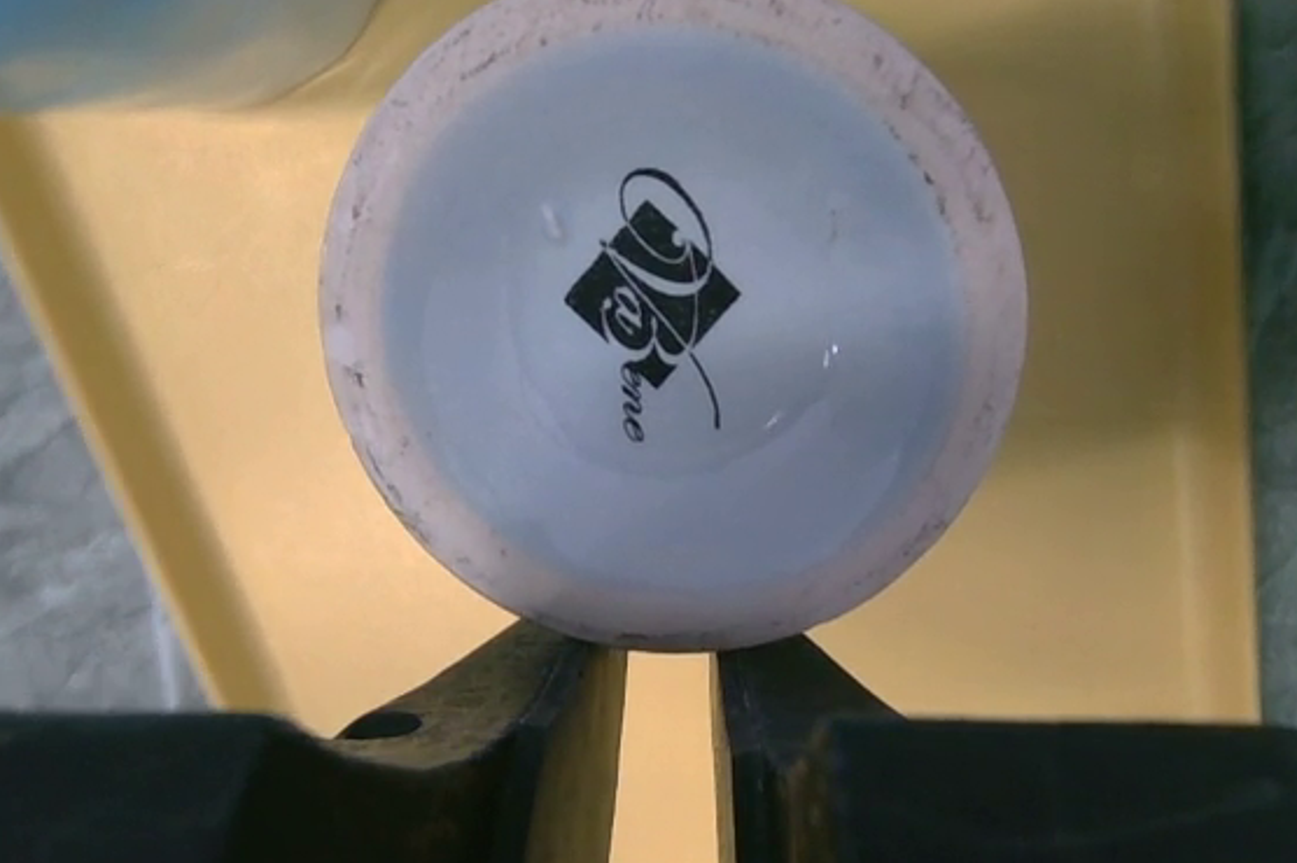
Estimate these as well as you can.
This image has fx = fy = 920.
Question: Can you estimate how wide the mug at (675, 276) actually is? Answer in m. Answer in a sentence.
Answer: Width-wise, the mug at (675, 276) comes in at 0.068 metres.

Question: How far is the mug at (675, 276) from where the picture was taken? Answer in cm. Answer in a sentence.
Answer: The z-distance from the camera to the mug at (675, 276) is 9.0 centimetres.

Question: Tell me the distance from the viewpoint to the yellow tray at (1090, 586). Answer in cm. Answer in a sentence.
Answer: The camera sees the yellow tray at (1090, 586) at a depth of 19.6 centimetres.

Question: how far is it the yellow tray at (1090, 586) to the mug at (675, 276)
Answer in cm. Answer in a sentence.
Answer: Measured in 3D, the distance from the yellow tray at (1090, 586) to the mug at (675, 276) is 14.4 centimetres.

